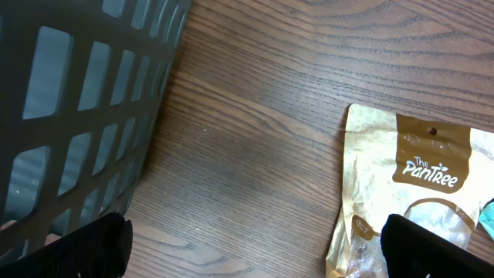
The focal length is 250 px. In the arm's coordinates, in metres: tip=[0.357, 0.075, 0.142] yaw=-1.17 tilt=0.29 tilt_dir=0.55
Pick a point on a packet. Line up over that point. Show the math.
Packet: at (419, 161)
Spot straight below the gripper: (254, 149)
Gap right in the picture ≈ 0.152 m
Gap up in the picture ≈ -0.006 m
Picture right, in the arm's axes = (cos(yaw), sin(yaw)) = (cos(-1.17), sin(-1.17)) = (0.390, -0.921)
Picture up, in the arm's axes = (-sin(yaw), cos(yaw)) = (0.921, 0.390)
Move = gap right * picture right + gap up * picture up = 0.152 * (0.390, -0.921) + (-0.006) * (0.921, 0.390) = (0.054, -0.142) m
Goal = tip + move = (0.357, 0.075) + (0.054, -0.142) = (0.411, -0.067) m
Distance to move = sqrt(0.054^2 + (-0.142)^2) = 0.152 m
Already lined up (within 0.02 m)? 0.152 >= 0.02, so no
